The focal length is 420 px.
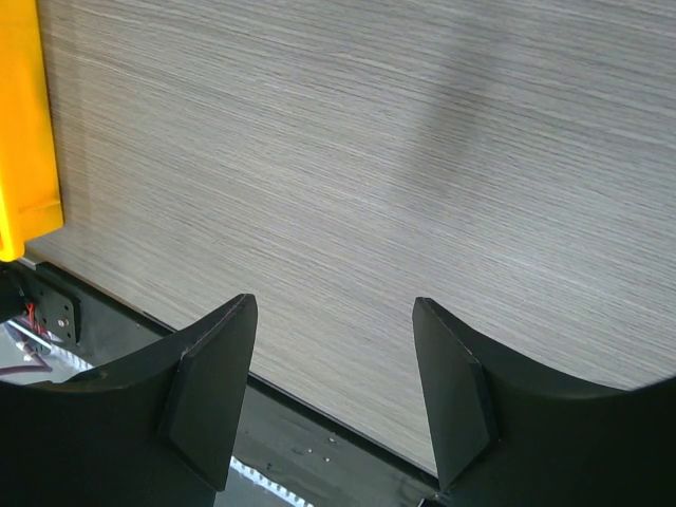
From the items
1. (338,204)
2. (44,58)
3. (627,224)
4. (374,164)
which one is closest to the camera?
(627,224)

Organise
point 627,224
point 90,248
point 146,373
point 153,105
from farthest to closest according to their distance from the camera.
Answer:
point 90,248 → point 153,105 → point 627,224 → point 146,373

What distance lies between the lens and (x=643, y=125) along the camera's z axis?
0.203 metres

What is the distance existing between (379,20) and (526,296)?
0.187 m

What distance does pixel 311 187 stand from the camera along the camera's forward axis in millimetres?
291

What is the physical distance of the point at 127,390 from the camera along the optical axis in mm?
61

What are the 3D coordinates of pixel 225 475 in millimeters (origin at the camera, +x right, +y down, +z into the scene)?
(-32, 62, 114)

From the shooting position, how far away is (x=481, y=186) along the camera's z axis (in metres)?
0.245

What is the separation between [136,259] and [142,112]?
14.1 centimetres

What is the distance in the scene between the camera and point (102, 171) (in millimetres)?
368

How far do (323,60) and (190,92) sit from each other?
11.0 cm

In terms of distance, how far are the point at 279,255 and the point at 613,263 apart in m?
0.222

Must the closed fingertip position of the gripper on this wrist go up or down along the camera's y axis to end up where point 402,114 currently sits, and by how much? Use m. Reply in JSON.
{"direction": "up", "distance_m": 0.101}

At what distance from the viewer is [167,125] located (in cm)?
32.1

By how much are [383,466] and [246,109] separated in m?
0.315

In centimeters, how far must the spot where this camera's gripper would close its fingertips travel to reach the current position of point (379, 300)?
15.7

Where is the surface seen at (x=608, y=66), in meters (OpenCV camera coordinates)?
(0.132, -0.092, 0.200)

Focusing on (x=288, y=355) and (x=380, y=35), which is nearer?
(x=380, y=35)

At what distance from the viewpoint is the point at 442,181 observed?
253 mm

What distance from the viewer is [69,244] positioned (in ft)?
1.402

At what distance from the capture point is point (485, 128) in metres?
0.233

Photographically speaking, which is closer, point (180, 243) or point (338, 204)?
point (338, 204)

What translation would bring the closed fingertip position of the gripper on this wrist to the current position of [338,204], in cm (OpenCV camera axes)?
(0.2, -5.2, 13.8)

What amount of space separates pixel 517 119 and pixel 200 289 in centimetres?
28.9

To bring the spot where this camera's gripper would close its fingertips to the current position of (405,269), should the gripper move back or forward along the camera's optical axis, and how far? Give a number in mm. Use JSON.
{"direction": "forward", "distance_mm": 136}

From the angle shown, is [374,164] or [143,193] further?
[143,193]

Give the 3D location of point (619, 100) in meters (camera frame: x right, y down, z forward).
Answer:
(0.139, -0.076, 0.204)
